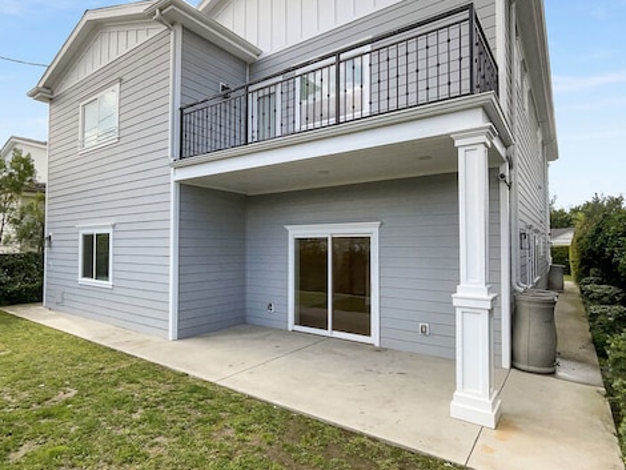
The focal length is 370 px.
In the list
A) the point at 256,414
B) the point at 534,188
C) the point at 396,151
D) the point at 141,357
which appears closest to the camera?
the point at 256,414

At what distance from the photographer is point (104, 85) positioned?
8354 millimetres

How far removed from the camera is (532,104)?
9.86m

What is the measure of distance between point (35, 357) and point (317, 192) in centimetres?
552

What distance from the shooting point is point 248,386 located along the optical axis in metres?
4.72

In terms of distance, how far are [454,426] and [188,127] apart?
21.2ft

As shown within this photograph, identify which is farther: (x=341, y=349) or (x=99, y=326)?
(x=99, y=326)

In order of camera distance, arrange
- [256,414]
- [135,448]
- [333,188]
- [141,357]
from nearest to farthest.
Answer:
[135,448] < [256,414] < [141,357] < [333,188]

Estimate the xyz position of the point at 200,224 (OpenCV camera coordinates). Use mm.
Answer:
(-2248, -217, 7255)

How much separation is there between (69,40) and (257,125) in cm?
542

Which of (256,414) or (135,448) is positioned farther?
(256,414)

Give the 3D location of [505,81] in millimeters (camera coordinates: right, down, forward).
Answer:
(2793, -2243, 5523)

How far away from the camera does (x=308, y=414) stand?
4.01 m

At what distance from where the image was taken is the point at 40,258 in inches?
468

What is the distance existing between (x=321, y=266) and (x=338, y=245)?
1.88ft

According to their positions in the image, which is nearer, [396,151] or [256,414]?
[256,414]

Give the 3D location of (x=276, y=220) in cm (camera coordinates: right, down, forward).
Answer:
(-80, -32, 786)

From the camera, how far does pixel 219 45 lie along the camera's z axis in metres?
7.61

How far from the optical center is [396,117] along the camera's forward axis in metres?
4.38

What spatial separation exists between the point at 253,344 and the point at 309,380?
193 cm

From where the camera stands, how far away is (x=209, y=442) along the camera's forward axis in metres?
3.40

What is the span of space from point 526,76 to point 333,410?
8190 mm

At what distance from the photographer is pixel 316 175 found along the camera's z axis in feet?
20.9
